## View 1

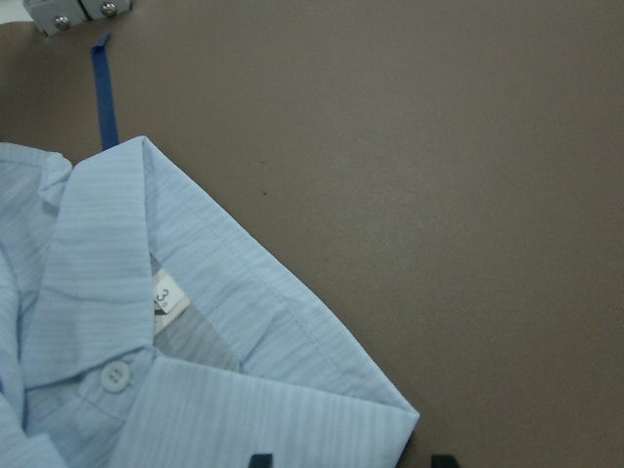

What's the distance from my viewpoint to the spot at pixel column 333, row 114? Around 10.1 inches
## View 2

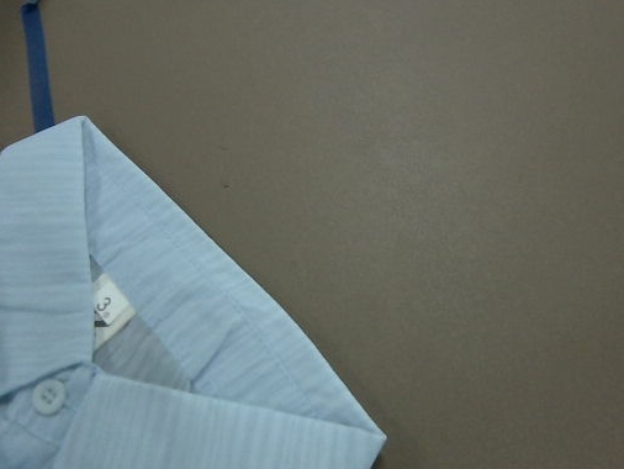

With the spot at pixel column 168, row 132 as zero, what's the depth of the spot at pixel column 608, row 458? Around -3.6 inches
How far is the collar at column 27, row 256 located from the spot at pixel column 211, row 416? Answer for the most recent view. Around 4.3 inches
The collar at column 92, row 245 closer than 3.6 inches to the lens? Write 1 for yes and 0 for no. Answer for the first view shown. 0
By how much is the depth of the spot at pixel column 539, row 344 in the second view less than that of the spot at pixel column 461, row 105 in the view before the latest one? 1.9 inches
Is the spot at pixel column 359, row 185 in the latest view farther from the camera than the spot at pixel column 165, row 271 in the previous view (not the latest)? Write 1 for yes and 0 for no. 1
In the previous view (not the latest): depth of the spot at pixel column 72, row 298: Around 8.3 inches
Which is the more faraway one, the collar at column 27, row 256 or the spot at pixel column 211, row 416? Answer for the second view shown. The collar at column 27, row 256
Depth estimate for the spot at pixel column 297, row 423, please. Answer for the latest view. Around 7.8 inches
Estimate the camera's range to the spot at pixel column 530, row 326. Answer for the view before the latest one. Around 7.3 inches
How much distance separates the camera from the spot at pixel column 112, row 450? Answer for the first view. Around 6.9 inches
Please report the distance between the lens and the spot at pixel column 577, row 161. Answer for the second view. Around 9.6 inches
